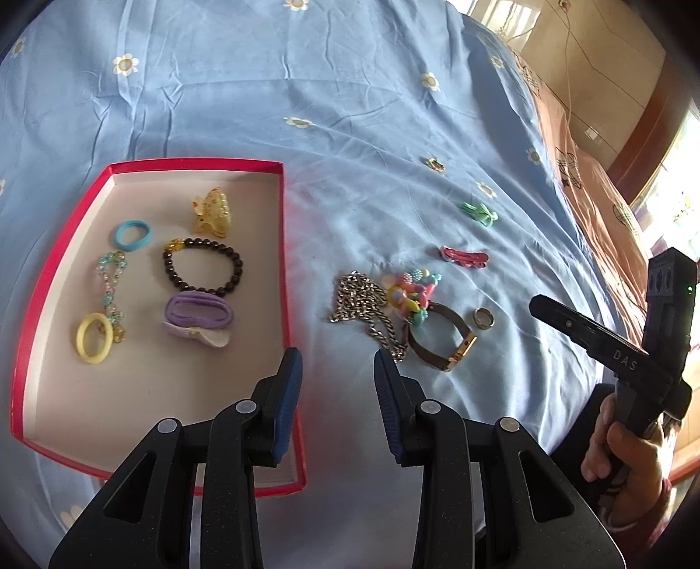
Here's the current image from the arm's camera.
- Checking: how far is the surface at (309,486) from my camera right now in mm?
- Approximately 128mm
- Report the depth value at the surface at (324,72). Give it in mm.
- Approximately 374mm
- Camera distance of the surface at (207,97) in mm?
- Approximately 315mm
- Need to know if the surface at (513,345) is further from the camera than the surface at (258,77). Reply YES or NO.
- NO
- Say which is nearer to the lens: the surface at (472,87) or the surface at (231,166).
- The surface at (231,166)
- Measure how far the surface at (324,72) and the surface at (258,77) are from each other. Give it in mm.
- Approximately 119mm
- How far does the surface at (513,345) sit from the surface at (472,87) in mm?
- Approximately 652mm
